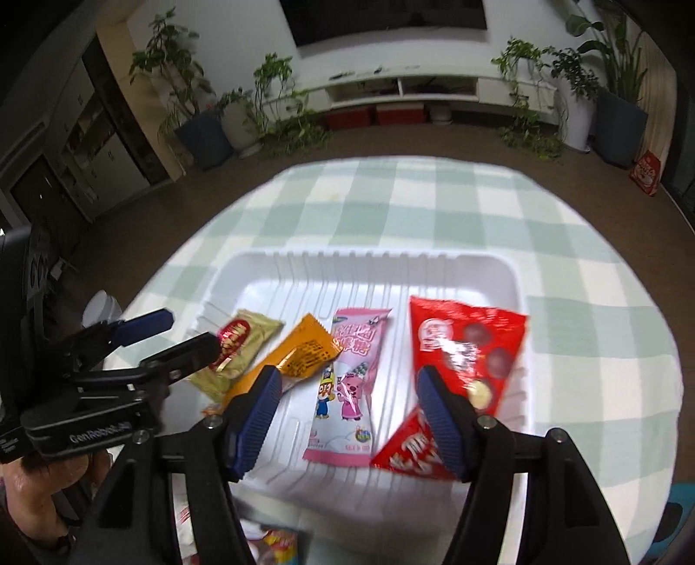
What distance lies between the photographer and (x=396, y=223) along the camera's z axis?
10.69 inches

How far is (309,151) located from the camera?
1565mm

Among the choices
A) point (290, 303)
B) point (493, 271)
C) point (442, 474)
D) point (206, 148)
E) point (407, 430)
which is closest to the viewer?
point (442, 474)

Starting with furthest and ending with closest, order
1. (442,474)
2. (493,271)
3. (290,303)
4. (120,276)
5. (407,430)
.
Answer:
(120,276) → (290,303) → (493,271) → (407,430) → (442,474)

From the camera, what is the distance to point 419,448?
12.4 cm

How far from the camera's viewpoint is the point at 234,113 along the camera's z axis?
152.3 cm

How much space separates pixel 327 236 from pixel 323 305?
0.091m

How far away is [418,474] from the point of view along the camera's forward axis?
0.397 ft

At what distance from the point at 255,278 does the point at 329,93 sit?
1.772 meters

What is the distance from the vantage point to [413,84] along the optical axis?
1.300 m

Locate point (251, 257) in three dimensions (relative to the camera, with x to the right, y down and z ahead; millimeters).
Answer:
(-97, -44, 256)

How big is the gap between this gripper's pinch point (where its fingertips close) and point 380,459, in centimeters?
6.1

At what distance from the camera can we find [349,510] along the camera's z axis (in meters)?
0.134

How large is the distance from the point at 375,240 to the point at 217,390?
0.661 ft

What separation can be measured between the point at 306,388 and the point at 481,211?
25.1cm

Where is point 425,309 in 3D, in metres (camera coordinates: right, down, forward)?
(0.045, 0.005, 0.150)

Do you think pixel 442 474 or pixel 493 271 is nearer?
pixel 442 474

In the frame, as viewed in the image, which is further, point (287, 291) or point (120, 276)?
point (120, 276)

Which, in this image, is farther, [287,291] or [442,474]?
[287,291]

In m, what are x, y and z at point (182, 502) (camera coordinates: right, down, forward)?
(-0.141, 0.172, 0.144)

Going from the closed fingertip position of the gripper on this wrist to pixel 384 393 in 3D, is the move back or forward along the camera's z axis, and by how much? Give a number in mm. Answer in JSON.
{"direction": "forward", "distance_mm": 48}

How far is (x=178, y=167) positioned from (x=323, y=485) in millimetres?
3102

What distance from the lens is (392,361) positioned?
189mm

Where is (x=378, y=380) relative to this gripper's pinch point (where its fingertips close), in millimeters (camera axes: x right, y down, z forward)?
(21, 20, 53)

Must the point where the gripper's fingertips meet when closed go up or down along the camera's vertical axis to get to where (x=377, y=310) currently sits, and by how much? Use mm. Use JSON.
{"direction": "up", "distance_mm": 29}

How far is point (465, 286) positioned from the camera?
0.205 meters

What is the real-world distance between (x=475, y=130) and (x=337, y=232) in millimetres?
1710
